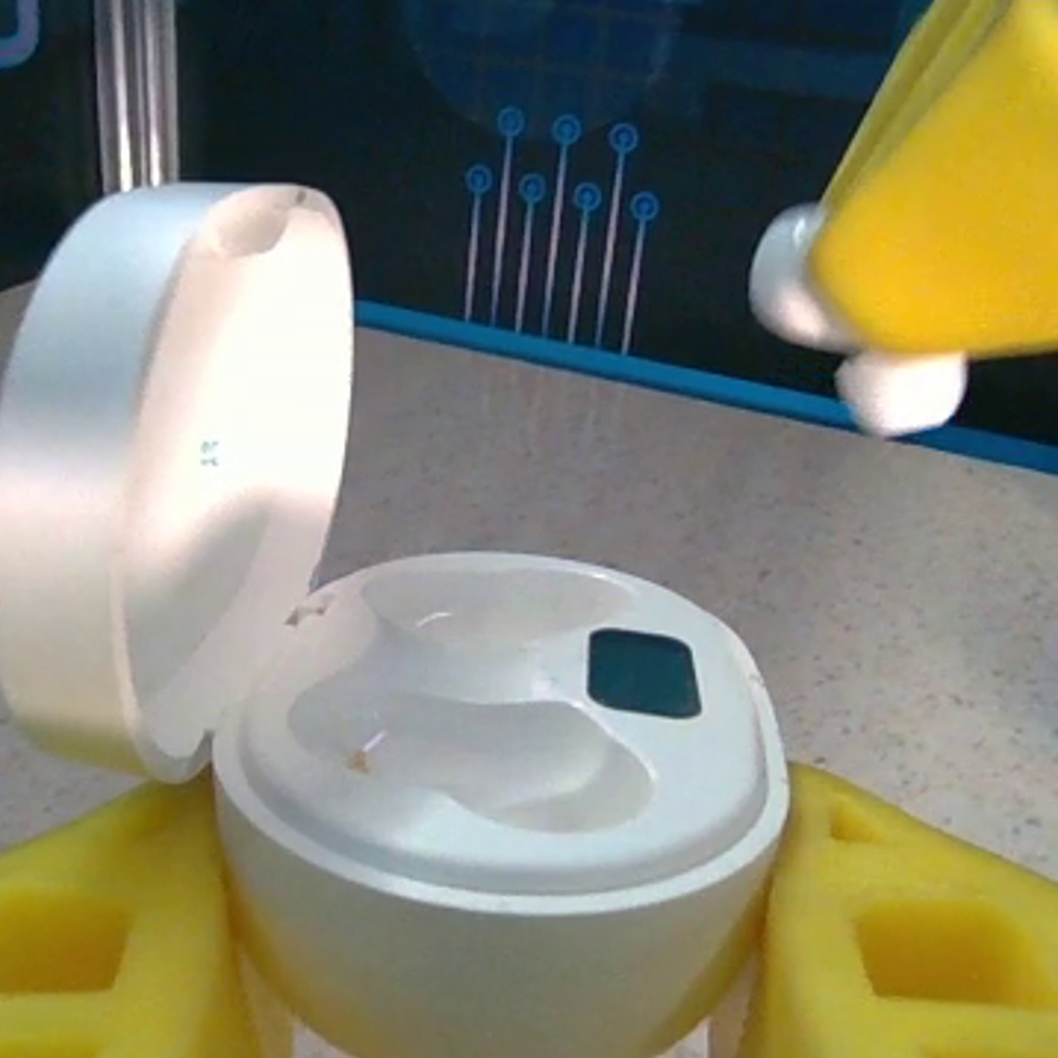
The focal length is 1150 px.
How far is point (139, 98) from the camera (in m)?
0.79
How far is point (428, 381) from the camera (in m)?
0.65
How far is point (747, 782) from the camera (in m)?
0.07
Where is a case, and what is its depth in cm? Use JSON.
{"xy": [490, 823], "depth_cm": 6.6}
